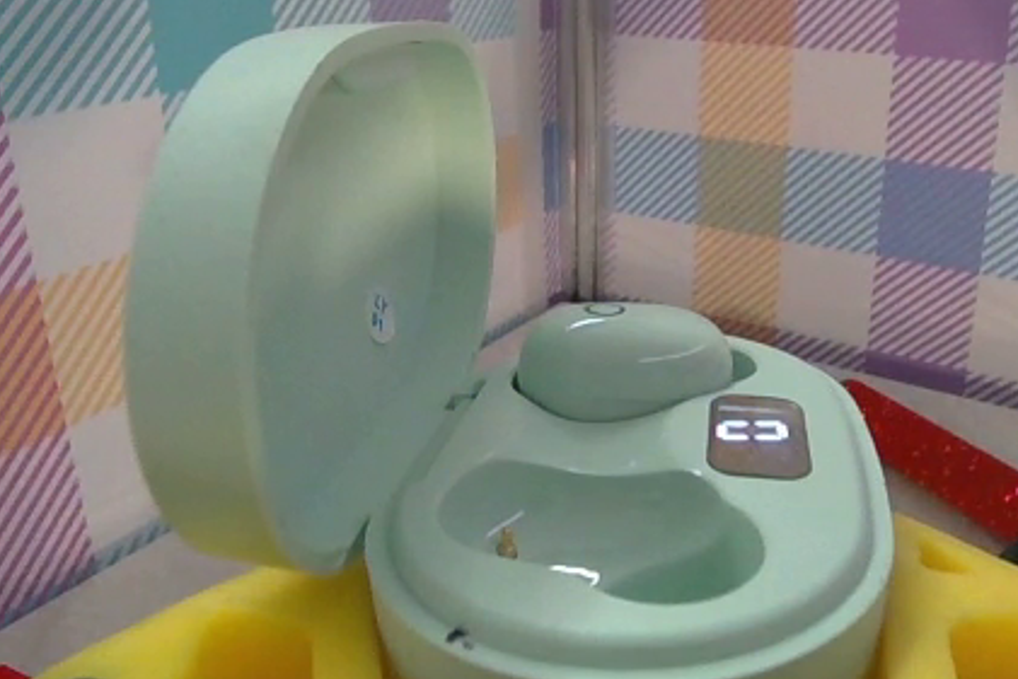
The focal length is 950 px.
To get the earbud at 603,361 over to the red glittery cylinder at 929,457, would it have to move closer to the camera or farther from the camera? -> farther
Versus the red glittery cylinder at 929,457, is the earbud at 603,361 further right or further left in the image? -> left
